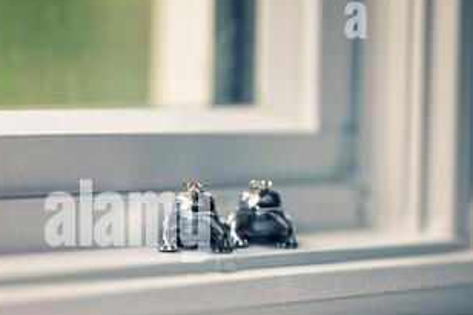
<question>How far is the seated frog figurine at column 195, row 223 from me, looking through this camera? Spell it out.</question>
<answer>fifty-eight centimetres</answer>
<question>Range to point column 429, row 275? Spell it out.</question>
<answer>sixty centimetres</answer>
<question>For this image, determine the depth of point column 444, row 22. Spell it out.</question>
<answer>sixty-two centimetres</answer>
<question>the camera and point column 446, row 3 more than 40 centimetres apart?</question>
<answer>yep</answer>
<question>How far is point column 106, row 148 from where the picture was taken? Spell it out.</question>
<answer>fifty-nine centimetres</answer>
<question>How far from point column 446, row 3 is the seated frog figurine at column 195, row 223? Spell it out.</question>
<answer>sixteen centimetres</answer>
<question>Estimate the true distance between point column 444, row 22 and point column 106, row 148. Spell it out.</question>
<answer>seventeen centimetres</answer>
